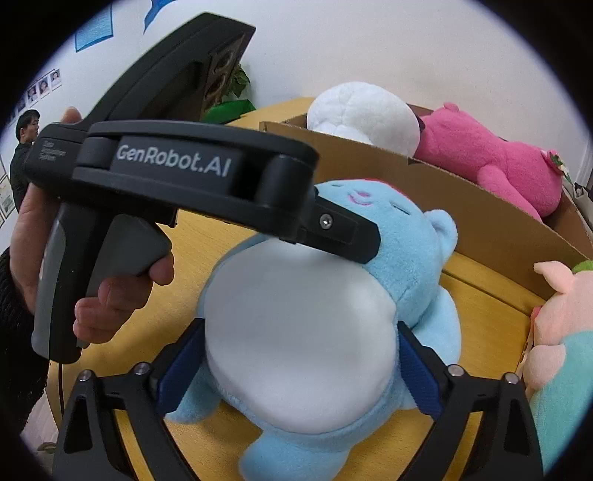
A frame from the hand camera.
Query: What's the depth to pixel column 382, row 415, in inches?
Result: 3.6
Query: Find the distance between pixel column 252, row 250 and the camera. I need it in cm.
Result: 12.3
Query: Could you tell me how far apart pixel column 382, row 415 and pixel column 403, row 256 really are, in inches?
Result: 3.4
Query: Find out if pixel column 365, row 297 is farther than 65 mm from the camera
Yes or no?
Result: yes
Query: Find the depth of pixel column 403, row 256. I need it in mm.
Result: 114
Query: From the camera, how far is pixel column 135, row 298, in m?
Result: 0.107
